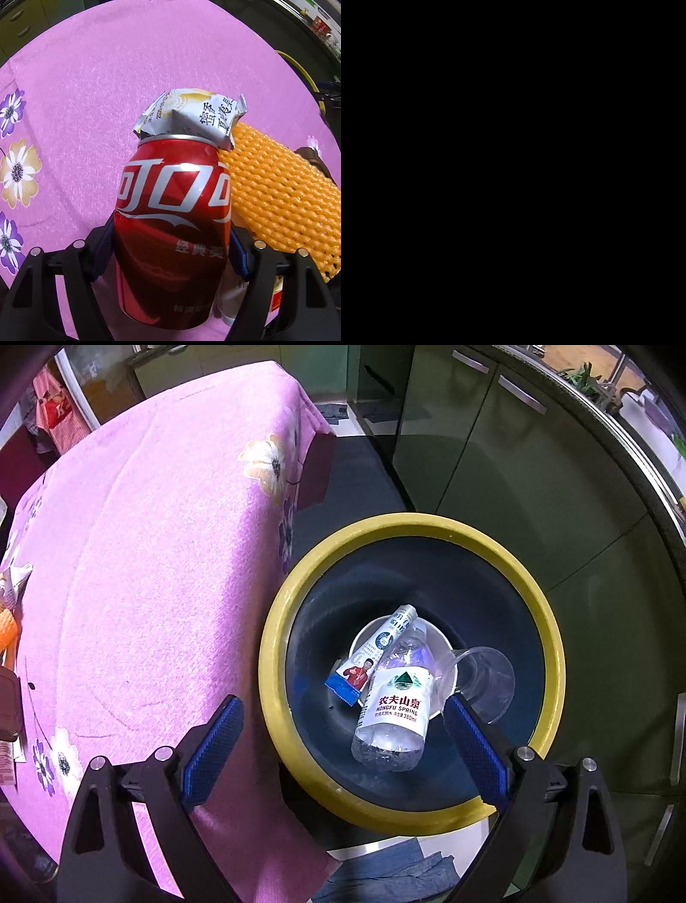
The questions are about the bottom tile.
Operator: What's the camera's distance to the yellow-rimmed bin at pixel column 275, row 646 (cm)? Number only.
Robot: 15.6
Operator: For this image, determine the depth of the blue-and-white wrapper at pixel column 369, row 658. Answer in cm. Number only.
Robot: 27.4
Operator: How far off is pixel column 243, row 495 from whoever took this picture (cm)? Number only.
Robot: 13.8
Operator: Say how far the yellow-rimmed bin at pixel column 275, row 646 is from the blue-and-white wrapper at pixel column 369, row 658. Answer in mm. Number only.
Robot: 139
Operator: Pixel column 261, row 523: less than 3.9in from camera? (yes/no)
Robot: No
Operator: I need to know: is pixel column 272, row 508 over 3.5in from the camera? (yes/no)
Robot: Yes
